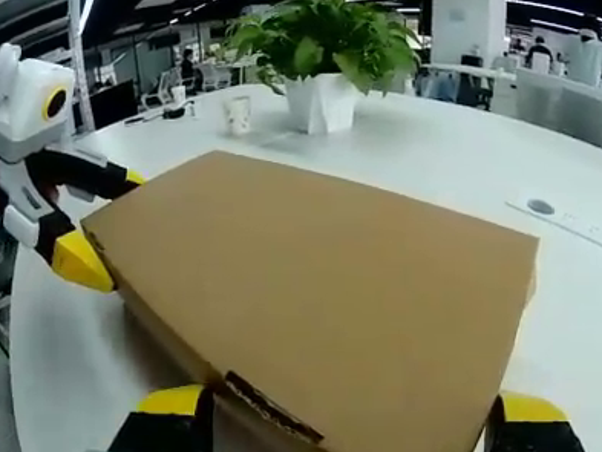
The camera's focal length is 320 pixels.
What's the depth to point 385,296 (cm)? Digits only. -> 11.8
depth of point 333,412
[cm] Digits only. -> 8.0
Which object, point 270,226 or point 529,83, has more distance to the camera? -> point 529,83
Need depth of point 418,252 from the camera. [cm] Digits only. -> 13.8
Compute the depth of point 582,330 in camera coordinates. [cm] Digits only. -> 17.9
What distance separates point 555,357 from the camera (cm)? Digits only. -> 16.7
